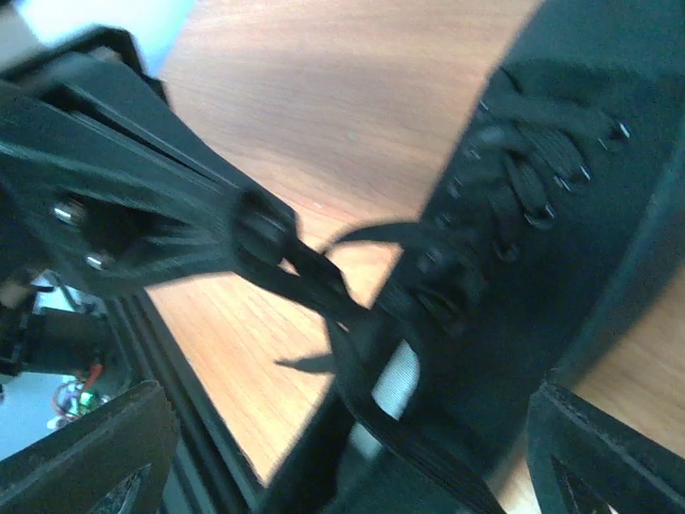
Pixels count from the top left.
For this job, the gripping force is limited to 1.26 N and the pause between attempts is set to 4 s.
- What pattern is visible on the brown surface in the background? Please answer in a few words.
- Streaky wood grain
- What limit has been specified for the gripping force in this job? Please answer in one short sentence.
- The gripping force is limited to 1.26 N.
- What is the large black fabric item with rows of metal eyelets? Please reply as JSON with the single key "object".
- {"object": "shoe"}
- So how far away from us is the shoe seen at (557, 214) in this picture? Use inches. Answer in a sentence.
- The estimated depth of the shoe seen at (557, 214) from the camera is 5.4 inches.
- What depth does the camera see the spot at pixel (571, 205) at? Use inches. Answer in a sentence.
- The distance between the camera and the spot at pixel (571, 205) comes out to 5.3 inches.
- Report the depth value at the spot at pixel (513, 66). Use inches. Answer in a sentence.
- From where the picture was taken, the spot at pixel (513, 66) is about 6.2 inches away.
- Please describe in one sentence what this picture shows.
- A black robotic gripper holds a black lace above a black shoe resting on a wooden surface, with the tips of two dark fingers visible at the lower corners.
